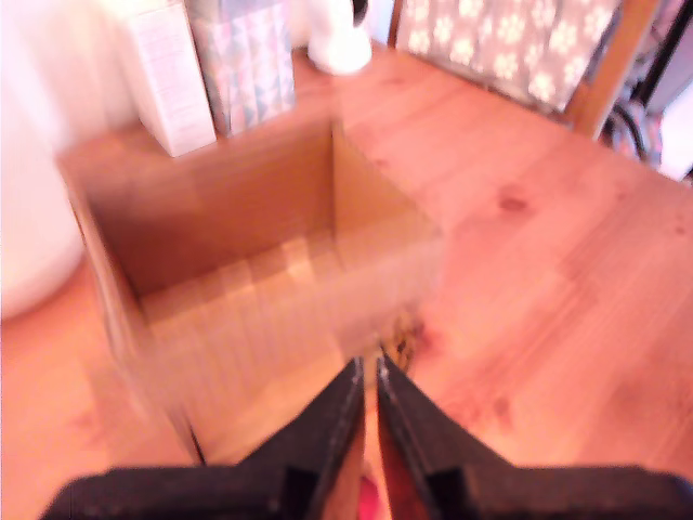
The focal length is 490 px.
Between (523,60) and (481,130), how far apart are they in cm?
11.2

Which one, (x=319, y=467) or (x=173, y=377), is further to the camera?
(x=173, y=377)

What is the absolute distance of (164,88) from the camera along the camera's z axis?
454 mm

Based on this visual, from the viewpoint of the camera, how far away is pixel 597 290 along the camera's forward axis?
42.0 centimetres

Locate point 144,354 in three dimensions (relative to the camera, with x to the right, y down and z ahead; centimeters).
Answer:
(-8.5, 3.8, 20.4)

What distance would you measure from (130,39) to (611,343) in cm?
46.3

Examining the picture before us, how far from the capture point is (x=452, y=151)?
1.793ft

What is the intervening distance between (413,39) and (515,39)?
0.151 m

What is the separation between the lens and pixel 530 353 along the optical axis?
1.251 feet

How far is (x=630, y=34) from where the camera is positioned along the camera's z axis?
0.502 m

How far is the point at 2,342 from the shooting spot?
39.3 cm

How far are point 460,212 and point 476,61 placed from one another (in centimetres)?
27.0

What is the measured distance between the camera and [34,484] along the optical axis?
325 millimetres

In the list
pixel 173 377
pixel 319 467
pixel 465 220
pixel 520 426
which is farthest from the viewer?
pixel 465 220

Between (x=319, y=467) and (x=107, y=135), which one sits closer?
(x=319, y=467)

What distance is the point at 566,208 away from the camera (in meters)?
0.485

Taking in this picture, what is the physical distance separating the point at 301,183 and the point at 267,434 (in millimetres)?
183

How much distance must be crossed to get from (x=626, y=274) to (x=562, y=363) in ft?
0.387

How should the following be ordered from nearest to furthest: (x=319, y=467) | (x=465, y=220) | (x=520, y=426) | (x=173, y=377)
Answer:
(x=319, y=467) → (x=173, y=377) → (x=520, y=426) → (x=465, y=220)

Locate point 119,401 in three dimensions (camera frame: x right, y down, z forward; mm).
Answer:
(-170, 102, 364)

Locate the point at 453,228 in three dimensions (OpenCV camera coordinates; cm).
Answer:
(9.9, -3.5, 47.0)

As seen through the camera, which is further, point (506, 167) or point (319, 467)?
point (506, 167)

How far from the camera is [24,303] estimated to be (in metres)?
0.397
